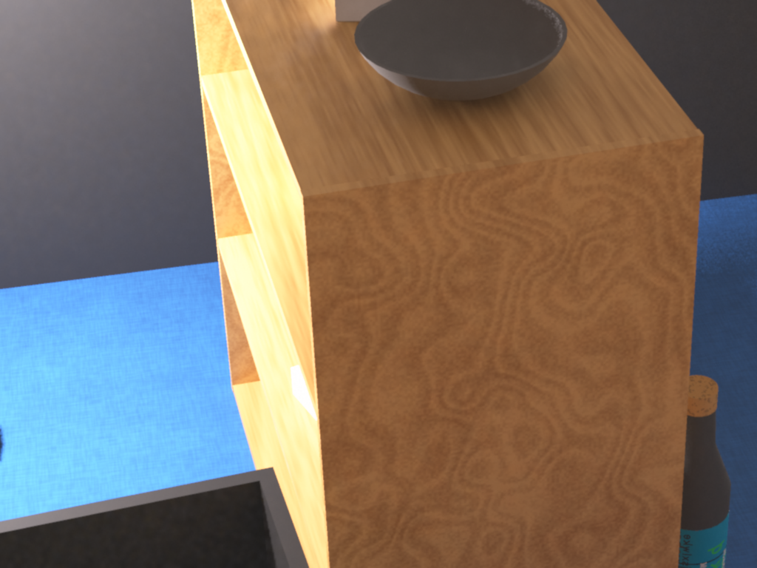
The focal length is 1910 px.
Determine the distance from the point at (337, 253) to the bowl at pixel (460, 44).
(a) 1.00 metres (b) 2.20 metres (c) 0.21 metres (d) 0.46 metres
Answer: c
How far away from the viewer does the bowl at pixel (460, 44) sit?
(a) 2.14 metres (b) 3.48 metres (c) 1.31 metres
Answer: c
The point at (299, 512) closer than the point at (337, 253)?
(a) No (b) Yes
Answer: a
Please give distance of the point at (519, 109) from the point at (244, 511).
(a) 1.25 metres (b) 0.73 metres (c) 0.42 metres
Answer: c
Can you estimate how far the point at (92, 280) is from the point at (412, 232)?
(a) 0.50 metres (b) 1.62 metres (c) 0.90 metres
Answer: c
